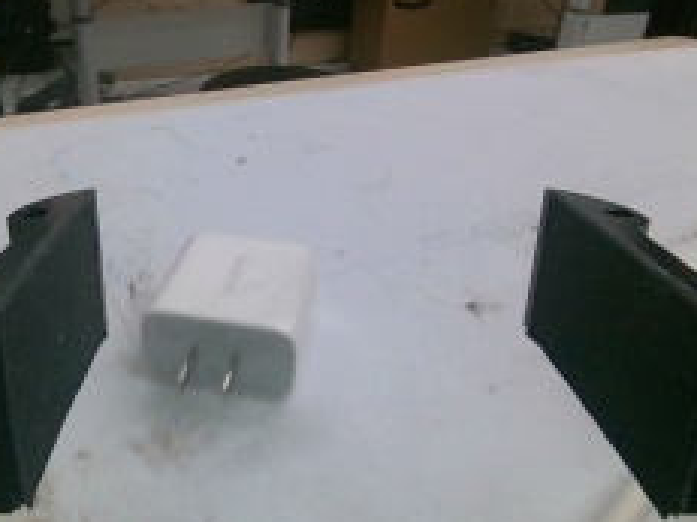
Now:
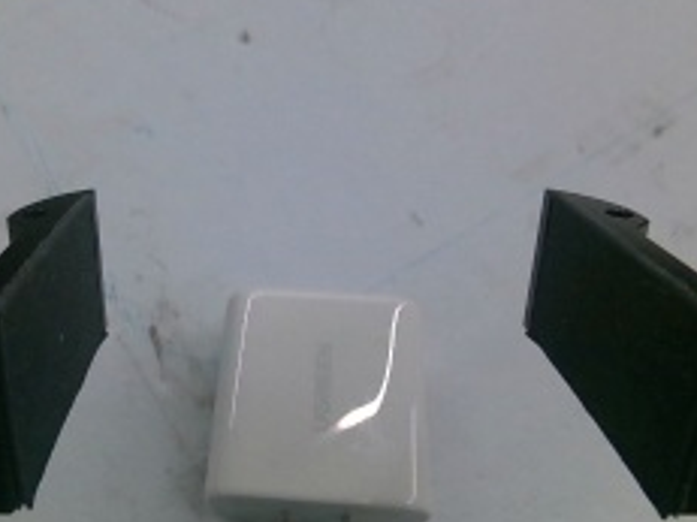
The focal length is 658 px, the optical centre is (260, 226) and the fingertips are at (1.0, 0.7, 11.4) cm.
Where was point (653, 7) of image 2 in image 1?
[545, 172]
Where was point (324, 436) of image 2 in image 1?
[228, 296]
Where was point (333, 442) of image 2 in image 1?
[233, 299]
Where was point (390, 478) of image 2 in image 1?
[267, 317]
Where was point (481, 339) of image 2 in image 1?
[372, 317]
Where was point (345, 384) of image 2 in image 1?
[250, 275]
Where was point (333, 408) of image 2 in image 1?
[238, 285]
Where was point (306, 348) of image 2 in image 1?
[229, 258]
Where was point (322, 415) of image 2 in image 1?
[229, 287]
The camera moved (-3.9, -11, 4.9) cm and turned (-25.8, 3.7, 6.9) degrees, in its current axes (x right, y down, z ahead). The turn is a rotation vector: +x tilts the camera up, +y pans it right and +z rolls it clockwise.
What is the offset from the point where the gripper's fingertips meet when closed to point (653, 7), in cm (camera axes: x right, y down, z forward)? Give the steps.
Match in image 1: (545, 172)
Lens distortion: small
Without the rotation = (545, 172) rotated by (25.8, -3.7, -6.9) degrees = (509, -194)
Disparity in y = -194 - 7 = -201 px
Pixels from centre = -194 - 226 = -420 px
Depth = (focal length * move down - pixels from centre * move ahead) / disparity = (658 * (-11) - (-420) * 4.9) / (-201) = (-7238 - (-2058)) / (-201) = -5180 / (-201) = 25.8 cm
Right of the camera ≈ 15.6 cm
Down from the camera ≈ -8.7 cm
Offset = (right, down, depth) - fingertips = (15.6, -8.7, 25.8) - (1.0, 0.7, 11.4) = (14.6, -9.4, 14.4) cm
Is that point where the fingertips would close? no
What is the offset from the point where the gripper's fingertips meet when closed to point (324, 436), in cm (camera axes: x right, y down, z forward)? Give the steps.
Match in image 1: (228, 296)
Lens distortion: small
Without the rotation = (228, 296) rotated by (25.8, -3.7, -6.9) degrees = (172, -3)
Disparity in y = -3 - 436 = -439 px
Pixels from centre = -3 - 226 = -229 px
Depth = (focal length * move down - pixels from centre * move ahead) / disparity = (658 * (-11) - (-229) * 4.9) / (-439) = (-7238 - (-1122.1)) / (-439) = -6115.9 / (-439) = 13.9 cm
Right of the camera = (x - centre x) * depth / focal length = (324 - 260) * 13.9 / 658 = 1.4 cm
Down from the camera = (y - centre y) * depth / focal length = (436 - 226) * 13.9 / 658 = 4.4 cm
Offset = (right, down, depth) - fingertips = (1.4, 4.4, 13.9) - (1.0, 0.7, 11.4) = (0.4, 3.7, 2.5) cm
Is that point where the fingertips would close? no
